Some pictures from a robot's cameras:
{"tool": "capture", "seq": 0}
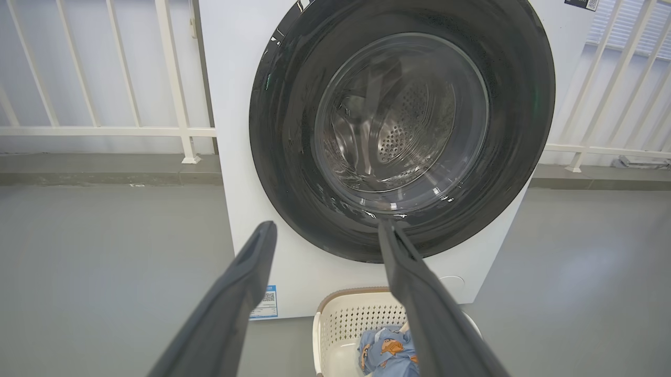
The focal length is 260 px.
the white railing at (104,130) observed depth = 109.6 centimetres
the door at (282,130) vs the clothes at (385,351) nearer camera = The door
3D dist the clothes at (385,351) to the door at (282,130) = 42.5 centimetres
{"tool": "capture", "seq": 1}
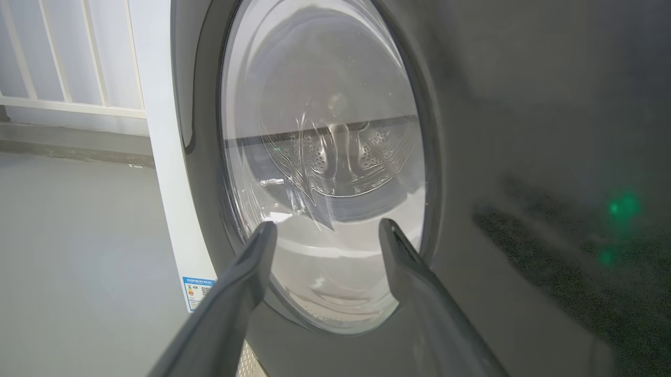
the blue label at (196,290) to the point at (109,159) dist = 102.0 centimetres
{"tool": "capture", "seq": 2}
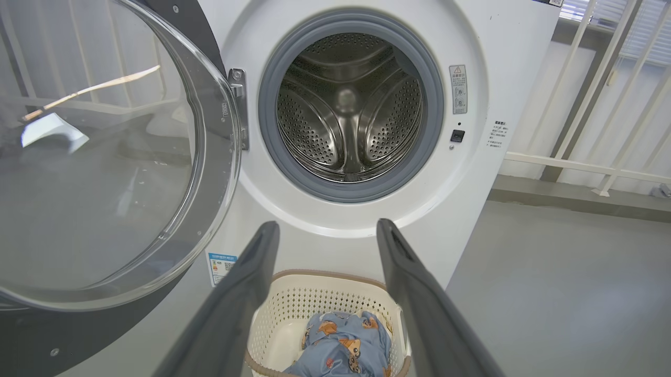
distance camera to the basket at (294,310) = 57.9 centimetres
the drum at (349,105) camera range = 47.0 centimetres
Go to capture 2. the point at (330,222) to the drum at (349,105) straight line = 23.9 centimetres
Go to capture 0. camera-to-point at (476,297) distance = 69.6 centimetres
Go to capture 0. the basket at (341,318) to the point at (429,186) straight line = 33.3 centimetres
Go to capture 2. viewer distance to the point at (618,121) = 116.5 centimetres
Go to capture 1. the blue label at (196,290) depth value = 52.0 centimetres
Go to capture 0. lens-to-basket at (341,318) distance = 54.3 centimetres
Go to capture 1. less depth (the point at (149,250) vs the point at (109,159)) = The point at (149,250)
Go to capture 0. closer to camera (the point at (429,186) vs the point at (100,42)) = The point at (429,186)
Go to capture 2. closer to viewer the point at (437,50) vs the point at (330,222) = The point at (437,50)
